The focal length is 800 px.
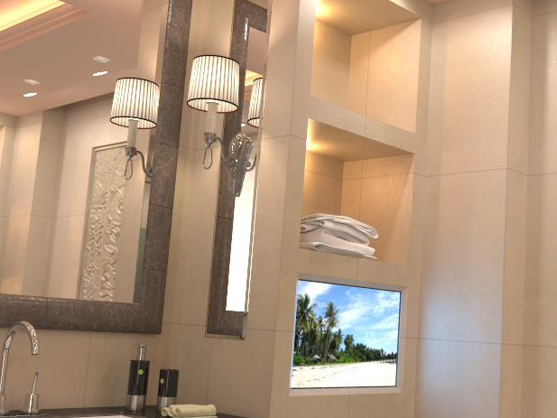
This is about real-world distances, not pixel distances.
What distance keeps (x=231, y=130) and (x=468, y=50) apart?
3.29 ft

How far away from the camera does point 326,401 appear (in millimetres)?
2705

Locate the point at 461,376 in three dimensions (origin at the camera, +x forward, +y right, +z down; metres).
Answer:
(2.91, 0.67, 0.62)

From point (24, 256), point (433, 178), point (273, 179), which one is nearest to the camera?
point (24, 256)

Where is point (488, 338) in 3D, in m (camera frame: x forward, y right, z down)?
(2.85, 0.76, 0.47)

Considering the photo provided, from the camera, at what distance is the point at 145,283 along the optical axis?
2.79m

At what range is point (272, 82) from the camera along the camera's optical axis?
9.04 ft

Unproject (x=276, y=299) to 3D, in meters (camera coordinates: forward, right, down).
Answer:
(2.58, 0.00, 0.29)

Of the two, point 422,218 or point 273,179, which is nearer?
point 273,179

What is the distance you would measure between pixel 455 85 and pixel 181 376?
59.9 inches

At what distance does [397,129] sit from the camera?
3056mm

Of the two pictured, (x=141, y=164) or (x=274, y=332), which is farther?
(x=141, y=164)

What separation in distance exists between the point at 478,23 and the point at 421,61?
269 mm

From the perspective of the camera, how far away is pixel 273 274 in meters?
2.61

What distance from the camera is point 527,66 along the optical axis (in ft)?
9.98

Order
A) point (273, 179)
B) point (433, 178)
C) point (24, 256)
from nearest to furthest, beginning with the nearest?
point (24, 256) → point (273, 179) → point (433, 178)

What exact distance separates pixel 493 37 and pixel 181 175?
1.30m

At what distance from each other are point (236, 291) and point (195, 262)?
0.26 meters

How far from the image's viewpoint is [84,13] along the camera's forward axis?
2.69 metres

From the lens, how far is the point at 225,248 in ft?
9.17

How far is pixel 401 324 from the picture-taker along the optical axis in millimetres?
3026

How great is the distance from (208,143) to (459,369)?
1230 millimetres
